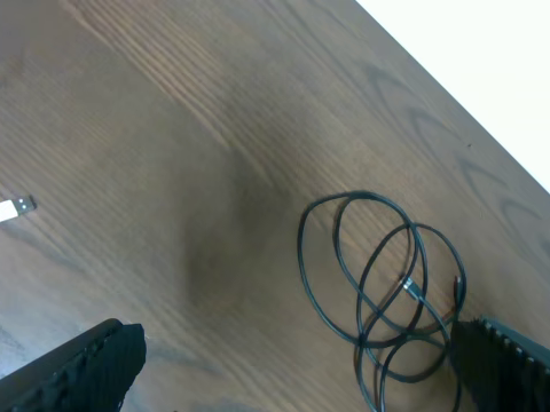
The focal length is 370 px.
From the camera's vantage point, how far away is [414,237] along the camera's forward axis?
464mm

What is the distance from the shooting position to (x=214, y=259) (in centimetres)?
36.6

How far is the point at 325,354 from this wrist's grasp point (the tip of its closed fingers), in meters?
0.31

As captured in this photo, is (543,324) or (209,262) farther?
(543,324)

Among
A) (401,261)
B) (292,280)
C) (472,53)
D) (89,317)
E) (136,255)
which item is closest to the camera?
(89,317)

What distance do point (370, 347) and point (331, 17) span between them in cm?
44.7

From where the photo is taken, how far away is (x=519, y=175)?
23.05 inches

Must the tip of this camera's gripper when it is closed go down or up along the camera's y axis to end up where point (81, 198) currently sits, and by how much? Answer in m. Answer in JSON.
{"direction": "up", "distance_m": 0.041}

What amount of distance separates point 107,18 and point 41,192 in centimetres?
20.1

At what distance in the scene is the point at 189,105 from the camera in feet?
1.33

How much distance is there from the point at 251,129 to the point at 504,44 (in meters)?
0.38

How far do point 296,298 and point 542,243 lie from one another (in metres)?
0.44

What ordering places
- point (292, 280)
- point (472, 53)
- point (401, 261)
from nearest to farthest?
point (292, 280) < point (401, 261) < point (472, 53)

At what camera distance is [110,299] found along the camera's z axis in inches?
12.77

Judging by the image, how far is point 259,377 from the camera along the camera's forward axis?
348mm

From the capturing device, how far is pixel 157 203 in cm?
36.3

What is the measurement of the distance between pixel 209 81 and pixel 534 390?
416 mm

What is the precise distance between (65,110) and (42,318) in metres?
0.19

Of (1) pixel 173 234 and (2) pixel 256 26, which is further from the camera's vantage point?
(2) pixel 256 26

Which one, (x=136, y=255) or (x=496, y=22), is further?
(x=496, y=22)

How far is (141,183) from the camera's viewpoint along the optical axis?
36.3cm

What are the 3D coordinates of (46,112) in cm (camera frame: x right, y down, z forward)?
(-20.9, -8.5, 35.2)

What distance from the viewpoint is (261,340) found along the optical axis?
0.36 meters

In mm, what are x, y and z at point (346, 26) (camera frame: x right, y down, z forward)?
(105, -262, 537)

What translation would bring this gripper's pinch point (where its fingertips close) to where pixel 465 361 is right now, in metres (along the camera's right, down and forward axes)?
(0.045, 0.007, -0.001)

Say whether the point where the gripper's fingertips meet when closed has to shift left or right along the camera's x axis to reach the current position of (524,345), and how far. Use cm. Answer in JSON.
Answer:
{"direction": "right", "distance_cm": 4.6}

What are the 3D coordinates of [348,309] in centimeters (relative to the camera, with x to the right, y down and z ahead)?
(8.1, 11.3, 40.2)
